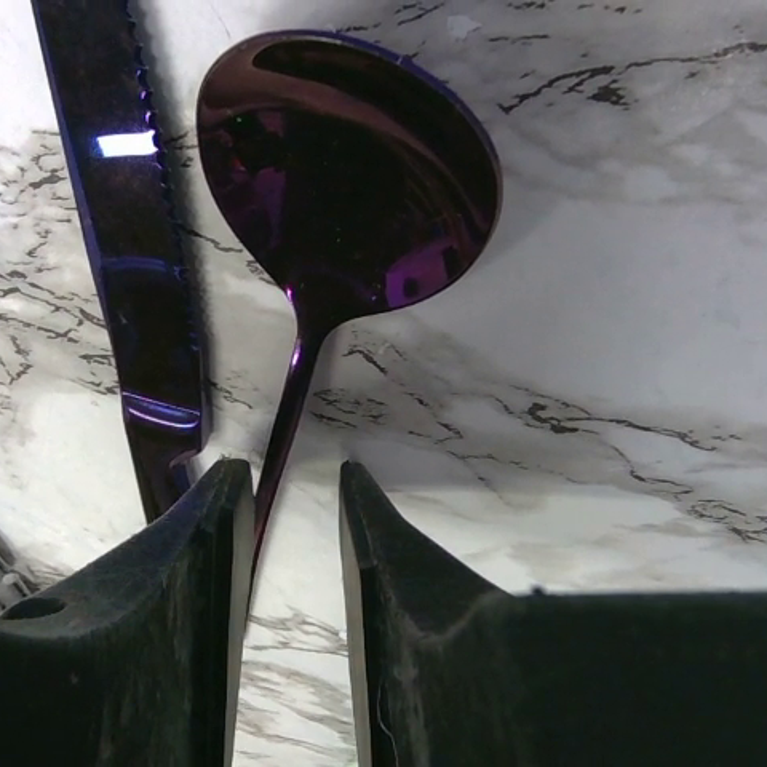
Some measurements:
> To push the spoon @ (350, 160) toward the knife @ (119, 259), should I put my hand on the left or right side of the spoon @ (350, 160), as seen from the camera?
Right.
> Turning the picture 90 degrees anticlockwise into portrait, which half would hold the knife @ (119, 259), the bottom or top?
Bottom.
